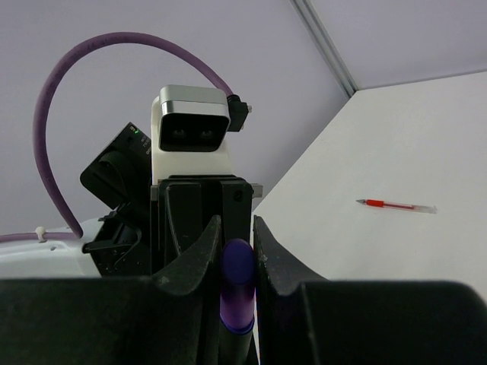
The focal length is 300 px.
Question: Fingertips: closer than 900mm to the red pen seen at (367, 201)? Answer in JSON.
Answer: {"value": true}

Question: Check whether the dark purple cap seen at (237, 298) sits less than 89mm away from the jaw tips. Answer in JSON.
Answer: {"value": true}

